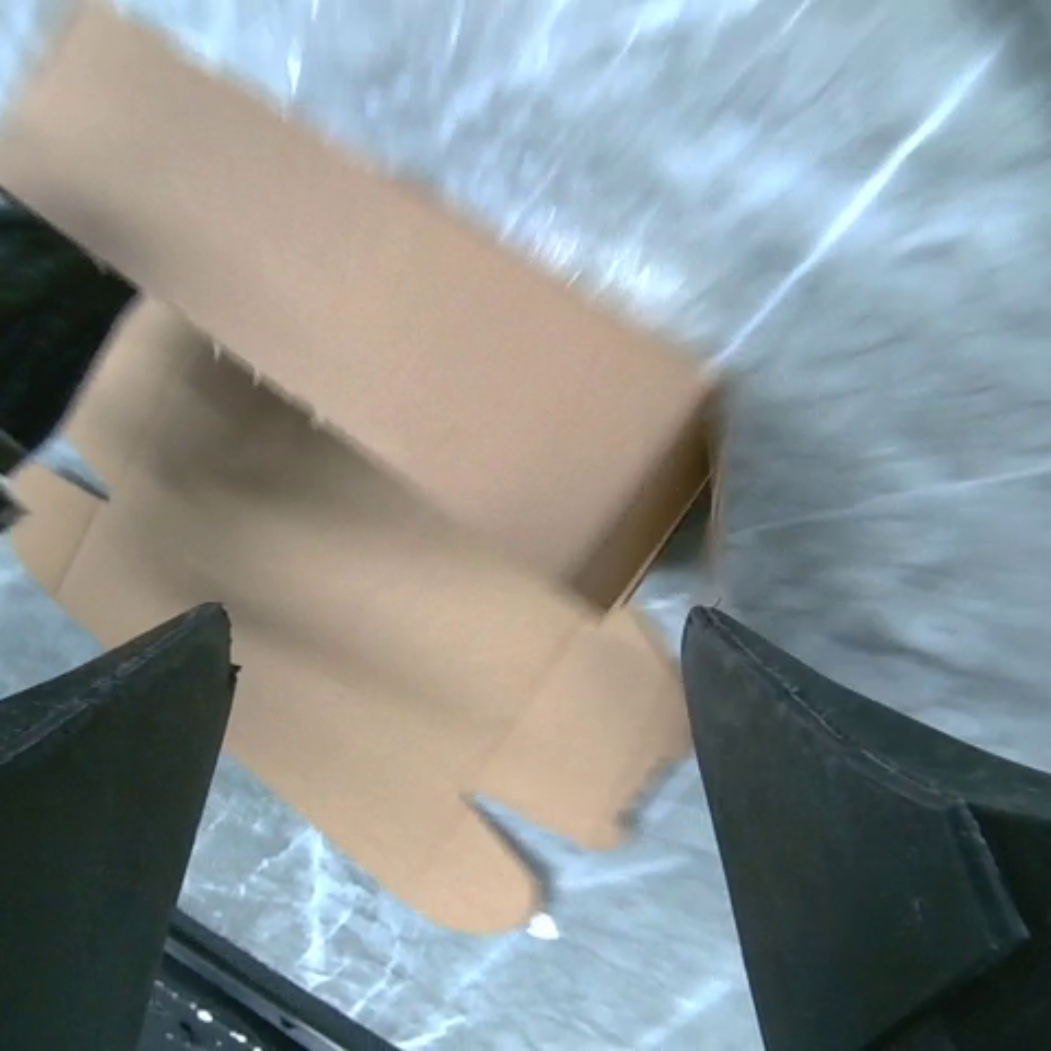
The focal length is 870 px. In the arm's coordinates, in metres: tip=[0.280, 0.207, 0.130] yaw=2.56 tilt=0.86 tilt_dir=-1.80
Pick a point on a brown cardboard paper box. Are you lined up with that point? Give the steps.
Brown cardboard paper box: at (421, 465)
Where the gripper would land if lowered vertically: (622, 552)
Gap right in the picture ~ -0.017 m
Gap up in the picture ~ 0.027 m
Picture right, in the arm's axes = (cos(yaw), sin(yaw)) = (cos(2.56), sin(2.56)) = (-0.836, 0.549)
Picture up, in the arm's axes = (-sin(yaw), cos(yaw)) = (-0.549, -0.836)
Move = gap right * picture right + gap up * picture up = -0.017 * (-0.836, 0.549) + 0.027 * (-0.549, -0.836) = (-0.001, -0.032) m
Target = tip + move = (0.280, 0.207) + (-0.001, -0.032) = (0.279, 0.175) m
Length of the move = sqrt((-0.001)**2 + (-0.032)**2) = 0.032 m
Lined up (within 0.02 m)? 0.032 >= 0.02, so no
